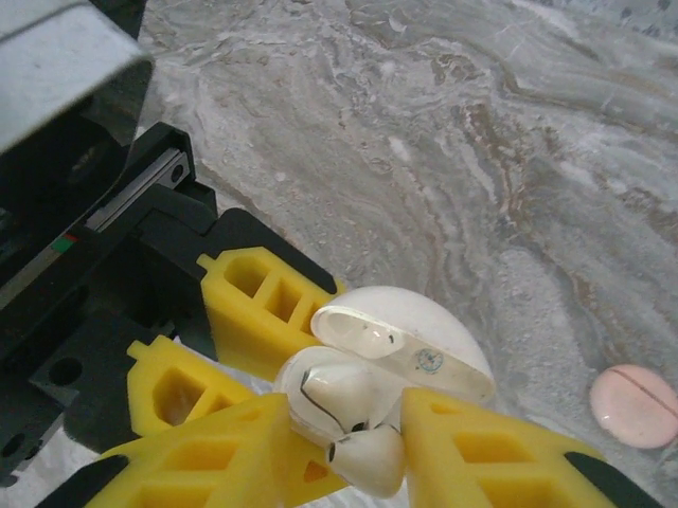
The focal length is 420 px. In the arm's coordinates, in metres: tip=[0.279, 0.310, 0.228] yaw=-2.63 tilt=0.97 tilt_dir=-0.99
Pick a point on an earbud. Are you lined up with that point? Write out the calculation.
Earbud: at (368, 457)
Where the gripper would land, going straight down: (345, 410)
Error right in the image ≈ 0.005 m
Error up in the image ≈ -0.010 m
Image right, in the arm's axes = (cos(yaw), sin(yaw)) = (cos(-2.63), sin(-2.63)) = (-0.872, -0.490)
Image up, in the arm's axes = (-sin(yaw), cos(yaw)) = (0.490, -0.872)
Move = error right * image right + error up * image up = 0.005 * (-0.872, -0.490) + (-0.010) * (0.490, -0.872) = (-0.009, 0.006) m
New position = tip + move = (0.279, 0.310) + (-0.009, 0.006) = (0.270, 0.316) m
Length of the move = sqrt((-0.009)^2 + 0.006^2) = 0.011 m
Lined up (within 0.02 m)? 0.011 < 0.02, so yes
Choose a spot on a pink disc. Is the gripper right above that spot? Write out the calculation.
Pink disc: at (634, 404)
Where the gripper would land, going straight down: (345, 410)
Error right in the image ≈ 0.161 m
Error up in the image ≈ 0.028 m
Image right, in the arm's axes = (cos(yaw), sin(yaw)) = (cos(-2.63), sin(-2.63)) = (-0.872, -0.490)
Image up, in the arm's axes = (-sin(yaw), cos(yaw)) = (0.490, -0.872)
Move = error right * image right + error up * image up = 0.161 * (-0.872, -0.490) + 0.028 * (0.490, -0.872) = (-0.127, -0.103) m
New position = tip + move = (0.279, 0.310) + (-0.127, -0.103) = (0.152, 0.207) m
Length of the move = sqrt((-0.127)^2 + (-0.103)^2) = 0.164 m
Lined up (within 0.02 m)? 0.164 >= 0.02, so no
